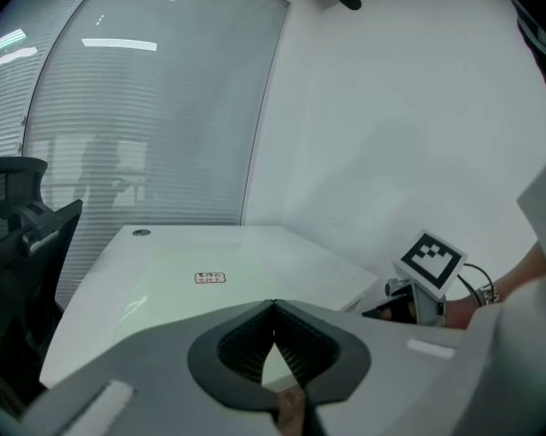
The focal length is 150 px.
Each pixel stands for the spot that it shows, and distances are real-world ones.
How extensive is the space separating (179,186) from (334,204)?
0.714 metres

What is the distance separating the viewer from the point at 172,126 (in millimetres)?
502

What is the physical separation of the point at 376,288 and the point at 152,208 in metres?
1.014

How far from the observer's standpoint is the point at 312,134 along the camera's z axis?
2.586ft

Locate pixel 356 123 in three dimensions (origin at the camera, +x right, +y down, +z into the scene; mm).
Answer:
(388, -453, 596)

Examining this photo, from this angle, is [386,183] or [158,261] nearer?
[158,261]

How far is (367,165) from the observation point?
0.578 metres

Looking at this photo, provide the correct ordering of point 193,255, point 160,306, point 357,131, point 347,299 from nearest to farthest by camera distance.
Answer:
point 160,306
point 347,299
point 193,255
point 357,131

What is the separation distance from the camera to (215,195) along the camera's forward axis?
2.294 ft

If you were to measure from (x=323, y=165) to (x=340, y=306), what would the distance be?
67.1cm

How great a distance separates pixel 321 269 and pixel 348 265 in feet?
0.511

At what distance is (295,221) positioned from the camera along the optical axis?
35.08 inches

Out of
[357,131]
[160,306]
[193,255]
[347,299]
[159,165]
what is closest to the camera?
[160,306]

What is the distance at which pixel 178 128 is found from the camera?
51.9 centimetres

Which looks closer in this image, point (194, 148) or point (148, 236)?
point (148, 236)

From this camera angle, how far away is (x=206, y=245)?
18.46 inches

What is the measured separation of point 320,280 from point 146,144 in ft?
2.570

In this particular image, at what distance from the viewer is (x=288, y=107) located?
79.4 cm

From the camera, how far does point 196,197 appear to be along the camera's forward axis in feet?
2.117

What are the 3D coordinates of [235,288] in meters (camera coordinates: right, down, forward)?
(-0.081, 0.149, 0.293)

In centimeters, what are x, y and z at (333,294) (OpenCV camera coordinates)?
(14.8, 18.5, 32.2)

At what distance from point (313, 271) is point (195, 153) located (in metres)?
0.661

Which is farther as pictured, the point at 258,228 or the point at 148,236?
the point at 258,228
